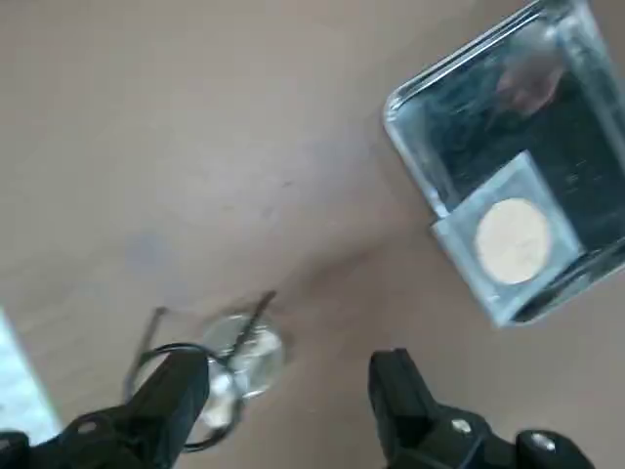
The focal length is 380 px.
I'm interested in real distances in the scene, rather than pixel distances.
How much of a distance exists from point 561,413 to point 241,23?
1.694 feet

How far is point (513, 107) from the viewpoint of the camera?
36.3 cm

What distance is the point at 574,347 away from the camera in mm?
399

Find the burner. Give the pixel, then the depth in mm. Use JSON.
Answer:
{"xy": [249, 355], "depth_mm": 383}

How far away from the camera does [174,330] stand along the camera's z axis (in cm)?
37.8

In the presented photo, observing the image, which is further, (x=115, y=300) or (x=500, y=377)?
(x=500, y=377)

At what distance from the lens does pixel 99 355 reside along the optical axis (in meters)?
0.378

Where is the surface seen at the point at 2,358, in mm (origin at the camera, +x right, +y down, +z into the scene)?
(-308, 118, 369)

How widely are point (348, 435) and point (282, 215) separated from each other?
24.4 cm

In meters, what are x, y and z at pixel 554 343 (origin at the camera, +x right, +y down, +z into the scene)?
(0.253, 0.111, 0.397)

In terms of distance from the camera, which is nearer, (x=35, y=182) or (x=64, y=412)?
(x=35, y=182)

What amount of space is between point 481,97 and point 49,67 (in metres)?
0.403

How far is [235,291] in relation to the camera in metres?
0.375

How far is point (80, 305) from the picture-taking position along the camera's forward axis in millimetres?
370

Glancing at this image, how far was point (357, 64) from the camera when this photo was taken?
0.352 metres

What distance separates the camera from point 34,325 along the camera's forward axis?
371 millimetres

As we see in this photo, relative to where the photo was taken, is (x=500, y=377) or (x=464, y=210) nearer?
(x=464, y=210)

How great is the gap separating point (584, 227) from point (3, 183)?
0.570 m
